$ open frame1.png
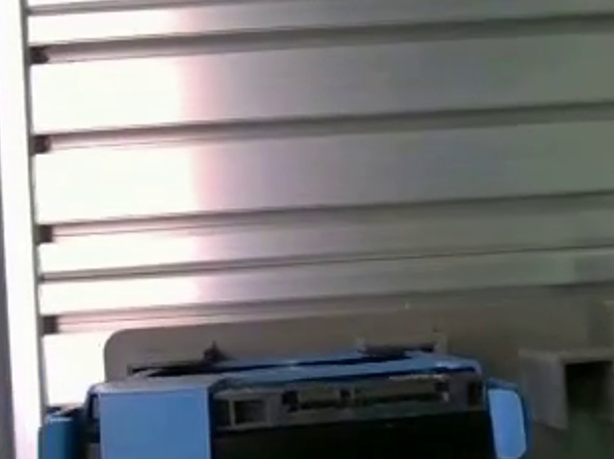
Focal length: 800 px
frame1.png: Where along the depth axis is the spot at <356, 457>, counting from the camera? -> Seen from the camera, the spot at <356, 457> lies at a depth of 7.3 inches.
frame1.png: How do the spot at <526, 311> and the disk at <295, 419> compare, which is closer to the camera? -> Between the spot at <526, 311> and the disk at <295, 419>, the one more in the foreground is the disk at <295, 419>.
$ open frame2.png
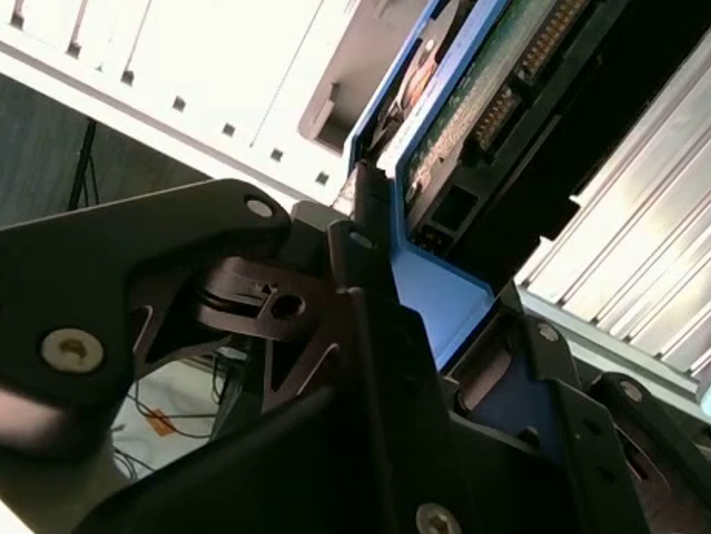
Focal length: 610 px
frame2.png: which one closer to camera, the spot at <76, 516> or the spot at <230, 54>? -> Of the spot at <76, 516> and the spot at <230, 54>, the one in front from the camera's view is the spot at <76, 516>.
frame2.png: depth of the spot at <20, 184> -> Along the camera's viewing axis, the spot at <20, 184> is 53.6 inches out.
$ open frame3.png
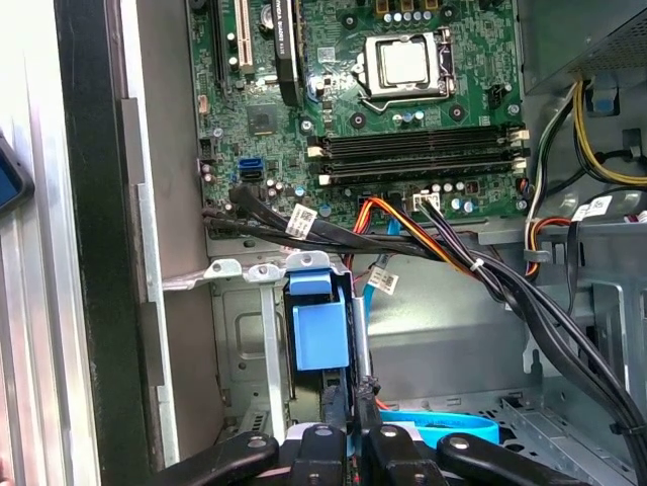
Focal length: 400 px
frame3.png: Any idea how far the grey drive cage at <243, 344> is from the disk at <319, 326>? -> Measured in 3D, the distance from the grey drive cage at <243, 344> to the disk at <319, 326> is 6.8 inches.
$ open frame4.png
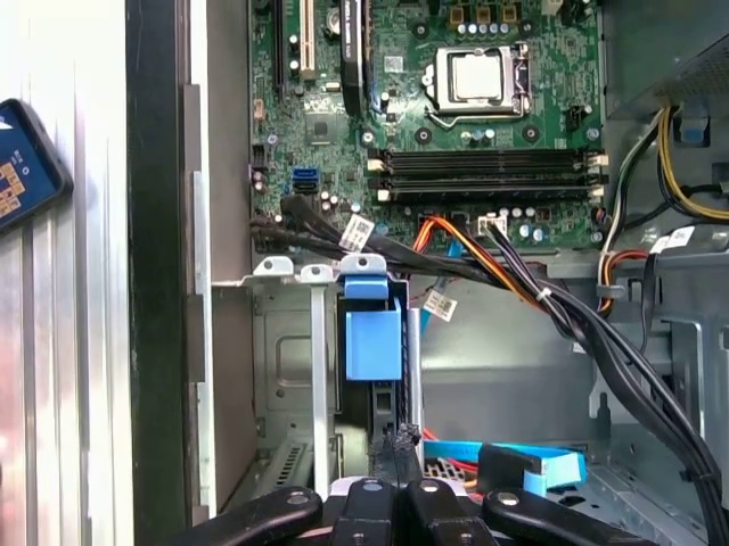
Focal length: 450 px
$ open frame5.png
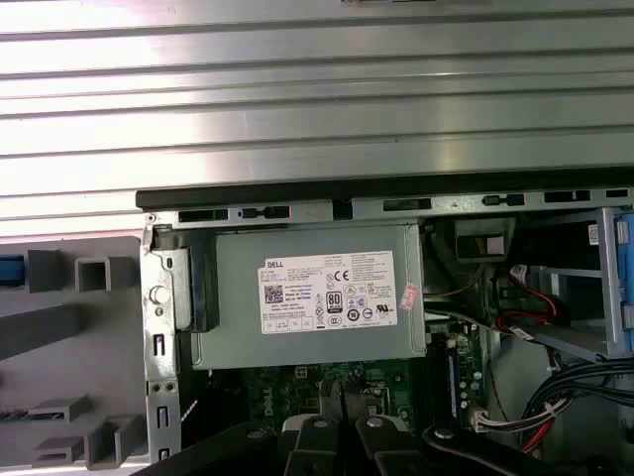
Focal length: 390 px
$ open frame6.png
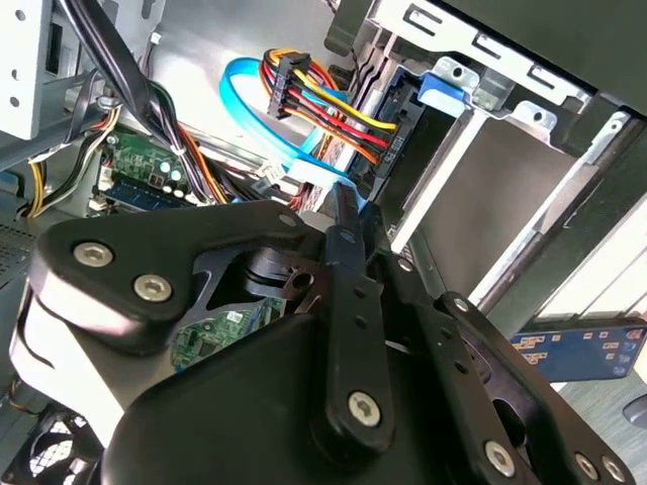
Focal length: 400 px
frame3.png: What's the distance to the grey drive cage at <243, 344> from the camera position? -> The z-distance from the camera to the grey drive cage at <243, 344> is 12.5 inches.
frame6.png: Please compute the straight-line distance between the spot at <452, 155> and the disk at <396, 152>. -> Between the spot at <452, 155> and the disk at <396, 152>, the distance is 1.0 inches.
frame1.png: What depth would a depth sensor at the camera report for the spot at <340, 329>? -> The spot at <340, 329> lies at roughly 13.2 inches from the camera.
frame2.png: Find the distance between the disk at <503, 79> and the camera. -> Measured from the camera, the disk at <503, 79> is 4.7 inches away.
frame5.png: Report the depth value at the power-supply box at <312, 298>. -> From the lens, the power-supply box at <312, 298> is about 8.7 inches away.
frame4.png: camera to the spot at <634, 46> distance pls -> The range from the camera to the spot at <634, 46> is 11.4 inches.
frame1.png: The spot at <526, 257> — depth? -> The depth at the spot at <526, 257> is 13.6 inches.
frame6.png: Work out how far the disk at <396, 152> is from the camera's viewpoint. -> The camera is separated from the disk at <396, 152> by 6.0 inches.
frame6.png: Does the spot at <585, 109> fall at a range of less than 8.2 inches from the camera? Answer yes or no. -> Yes.
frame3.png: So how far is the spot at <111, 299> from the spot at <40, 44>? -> From the spot at <111, 299> to the spot at <40, 44> it is 11.4 inches.
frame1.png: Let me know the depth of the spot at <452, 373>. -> In camera coordinates, the spot at <452, 373> has a depth of 7.6 inches.
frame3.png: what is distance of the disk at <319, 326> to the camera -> Seen from the camera, the disk at <319, 326> lies at a depth of 6.4 inches.
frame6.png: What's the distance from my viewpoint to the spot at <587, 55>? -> The picture puts the spot at <587, 55> at a depth of 5.0 inches.
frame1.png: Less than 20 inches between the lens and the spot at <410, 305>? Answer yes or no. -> Yes.
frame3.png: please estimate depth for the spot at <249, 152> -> Relative to the camera, the spot at <249, 152> sits at a depth of 11.8 inches.
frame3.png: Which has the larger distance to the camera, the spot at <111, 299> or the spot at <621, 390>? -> Ranking the spot at <111, 299> and the spot at <621, 390> by depth, the farther comes out as the spot at <621, 390>.
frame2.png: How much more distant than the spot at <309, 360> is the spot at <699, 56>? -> From the viewpoint, the spot at <699, 56> is farther than the spot at <309, 360> by approximately 12.6 inches.
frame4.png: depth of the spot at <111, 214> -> Seen from the camera, the spot at <111, 214> lies at a depth of 13.1 inches.
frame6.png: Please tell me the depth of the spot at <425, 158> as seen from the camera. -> Relative to the camera, the spot at <425, 158> sits at a depth of 6.5 inches.
